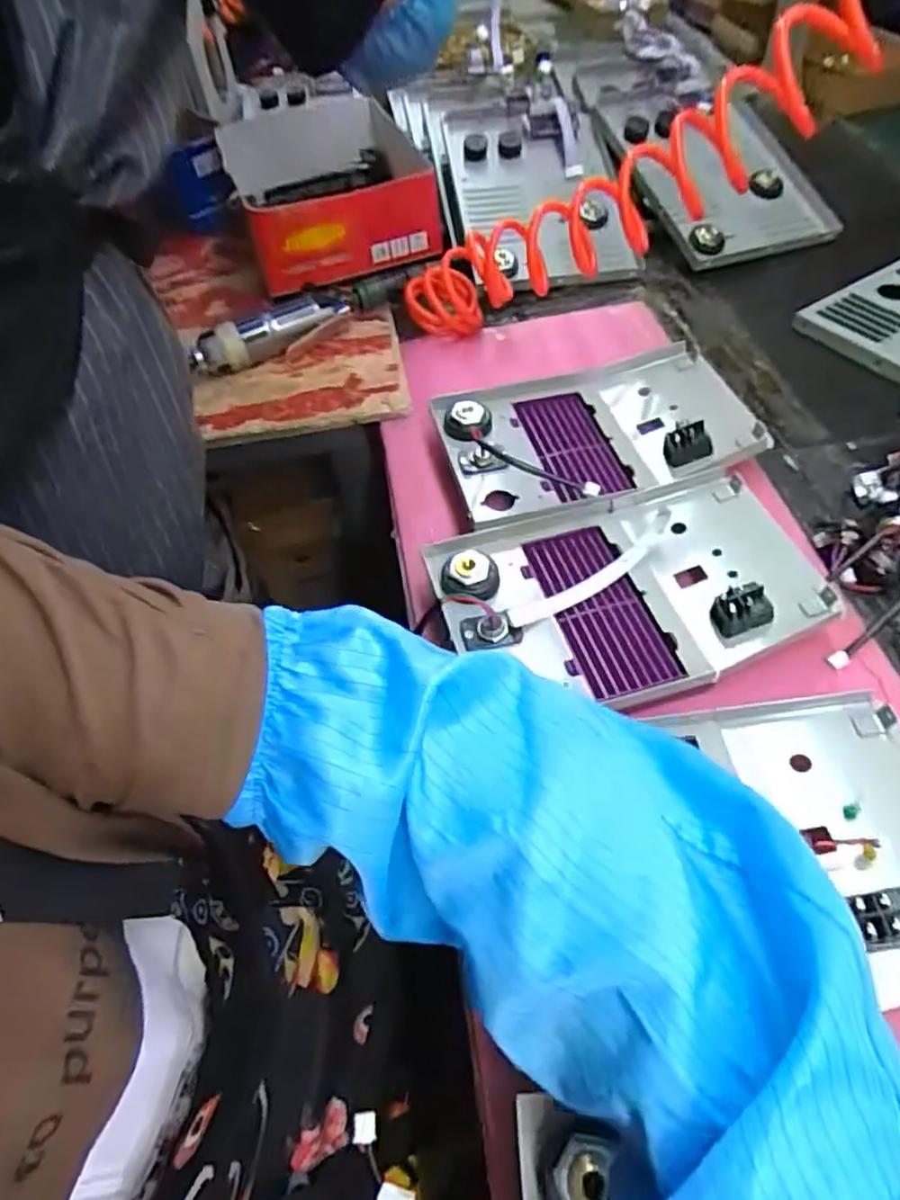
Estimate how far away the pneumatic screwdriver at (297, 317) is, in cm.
64.4
